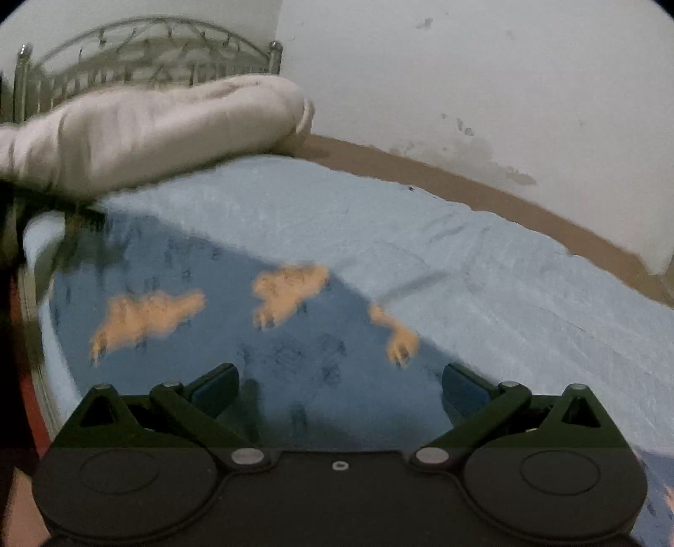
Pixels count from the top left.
> Please report the distance between the lens and the spot at pixel (415, 268).
32.7cm
> Estimate the true distance between the spot at pixel (372, 238) and the spot at pixel (535, 82).
118.7cm
> farther from camera: the spot at pixel (233, 197) than the spot at pixel (314, 521)?
yes
> How far off is the spot at pixel (535, 82) from whoever took this picture?
88.1cm
> In the actual world, the spot at pixel (595, 317) is how far from the spot at pixel (415, 268)?
23.5cm
> Estimate how far from the lens the spot at pixel (595, 317) is.
28.4cm
> The spot at pixel (372, 238) is how far from the camera?
37.7cm
> What's the camera depth reading for the spot at pixel (322, 240)?
35.5cm
